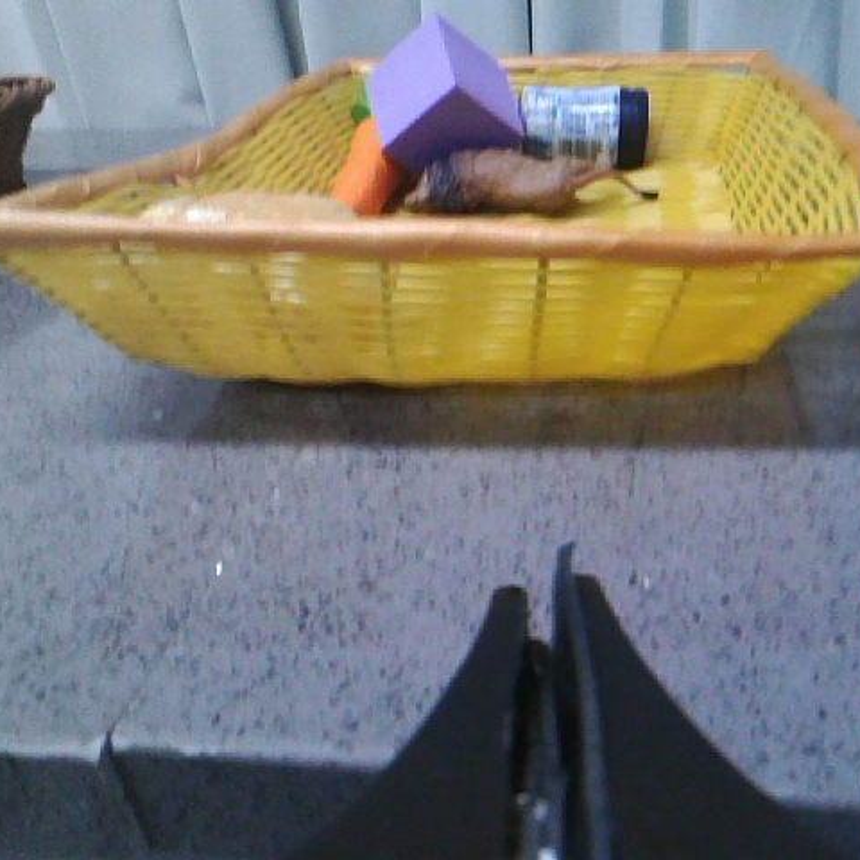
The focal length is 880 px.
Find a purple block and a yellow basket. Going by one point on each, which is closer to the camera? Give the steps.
Purple block: at (443, 97), depth ≈ 45.8 cm
Yellow basket: at (627, 287), depth ≈ 25.1 cm
Compare the depths: 25.1 < 45.8
Closer: yellow basket
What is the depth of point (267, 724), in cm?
19.5
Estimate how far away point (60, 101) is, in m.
0.774
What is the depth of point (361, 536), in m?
0.252
